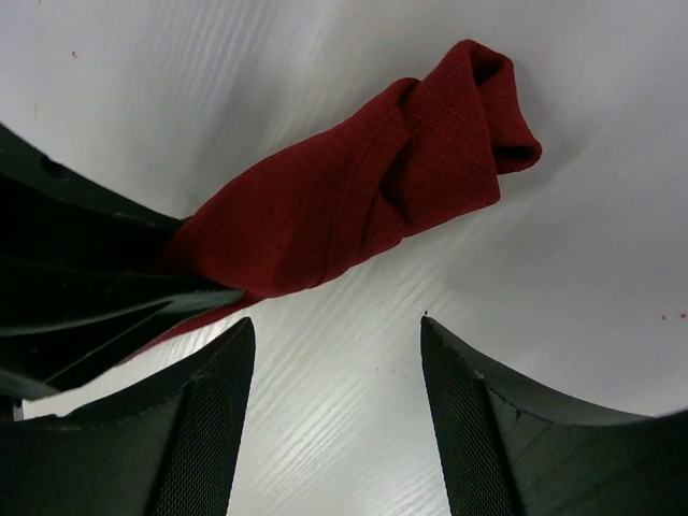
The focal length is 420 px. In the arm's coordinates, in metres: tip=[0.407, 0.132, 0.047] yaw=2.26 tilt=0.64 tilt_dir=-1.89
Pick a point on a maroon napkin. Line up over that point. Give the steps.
Maroon napkin: at (416, 161)
Where the gripper would land: (369, 280)
Error right in the image ≈ 0.024 m
Error up in the image ≈ 0.054 m
Image right, in the arm's axes = (cos(yaw), sin(yaw)) = (cos(2.26), sin(2.26)) = (-0.636, 0.772)
Image up, in the arm's axes = (-sin(yaw), cos(yaw)) = (-0.772, -0.636)
Move = error right * image right + error up * image up = 0.024 * (-0.636, 0.772) + 0.054 * (-0.772, -0.636) = (-0.057, -0.016) m
Target = tip + move = (0.407, 0.132) + (-0.057, -0.016) = (0.350, 0.116) m
Length of the move = sqrt((-0.057)^2 + (-0.016)^2) = 0.059 m
Lined up already (within 0.02 m)? 0.059 >= 0.02, so no
